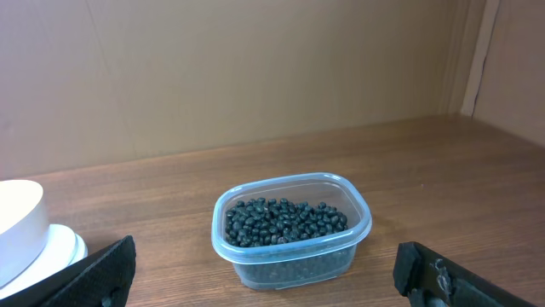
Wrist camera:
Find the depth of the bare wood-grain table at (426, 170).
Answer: That's 45.6 centimeters.
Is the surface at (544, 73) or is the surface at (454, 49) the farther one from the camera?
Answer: The surface at (454, 49) lies farther out.
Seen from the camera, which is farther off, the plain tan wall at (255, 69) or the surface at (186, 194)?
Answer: The plain tan wall at (255, 69) is further.
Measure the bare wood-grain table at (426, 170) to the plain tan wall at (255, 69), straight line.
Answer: ~37.7 centimeters
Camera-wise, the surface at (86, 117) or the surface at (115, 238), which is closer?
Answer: Pretty sure it's the surface at (115, 238).
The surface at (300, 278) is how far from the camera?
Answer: It's 27.8 centimeters away.
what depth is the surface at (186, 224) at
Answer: Roughly 40.0 centimeters from the viewpoint.
